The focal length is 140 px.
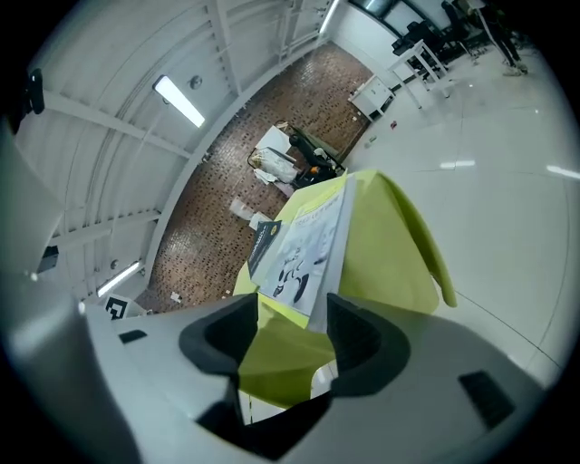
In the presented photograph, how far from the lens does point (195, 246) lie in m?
2.717

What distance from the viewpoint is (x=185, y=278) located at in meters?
2.845

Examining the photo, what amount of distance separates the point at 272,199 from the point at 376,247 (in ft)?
8.769

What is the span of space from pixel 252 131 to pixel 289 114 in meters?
0.877

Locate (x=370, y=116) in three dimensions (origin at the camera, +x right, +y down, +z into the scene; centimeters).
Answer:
(194.8, -278.1, 247.8)

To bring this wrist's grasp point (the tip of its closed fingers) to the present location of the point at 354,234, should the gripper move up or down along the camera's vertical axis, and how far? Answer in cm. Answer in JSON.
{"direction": "up", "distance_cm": 4.7}

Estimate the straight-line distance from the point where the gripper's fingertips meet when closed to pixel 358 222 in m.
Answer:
0.175

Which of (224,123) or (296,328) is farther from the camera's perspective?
(224,123)

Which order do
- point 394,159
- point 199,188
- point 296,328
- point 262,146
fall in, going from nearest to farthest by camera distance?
point 296,328 → point 394,159 → point 262,146 → point 199,188

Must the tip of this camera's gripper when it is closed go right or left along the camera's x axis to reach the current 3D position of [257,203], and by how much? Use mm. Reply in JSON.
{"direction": "left", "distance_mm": 653}

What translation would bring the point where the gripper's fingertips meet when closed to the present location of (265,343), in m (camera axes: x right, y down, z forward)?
(-0.040, 0.168, 0.116)

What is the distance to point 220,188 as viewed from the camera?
8.334 feet

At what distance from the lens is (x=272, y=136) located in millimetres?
2098

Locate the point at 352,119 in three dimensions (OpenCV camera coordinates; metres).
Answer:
(1.489, -2.644, 2.553)

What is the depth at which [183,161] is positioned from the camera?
227.8 cm

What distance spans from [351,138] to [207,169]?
3233 millimetres

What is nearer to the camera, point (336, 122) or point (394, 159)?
point (394, 159)

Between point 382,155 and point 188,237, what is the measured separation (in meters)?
3.930

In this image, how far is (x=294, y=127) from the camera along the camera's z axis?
7.047ft

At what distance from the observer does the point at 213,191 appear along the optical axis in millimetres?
2532

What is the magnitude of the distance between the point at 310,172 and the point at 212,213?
2115 millimetres

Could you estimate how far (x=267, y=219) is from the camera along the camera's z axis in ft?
8.419

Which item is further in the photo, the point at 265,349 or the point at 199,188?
the point at 199,188

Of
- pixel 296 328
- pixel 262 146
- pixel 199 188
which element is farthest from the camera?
pixel 199 188

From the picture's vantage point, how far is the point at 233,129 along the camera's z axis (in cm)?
230.4

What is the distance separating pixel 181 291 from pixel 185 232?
5.553 feet

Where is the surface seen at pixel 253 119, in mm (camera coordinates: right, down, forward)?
(-758, -2297, 2318)
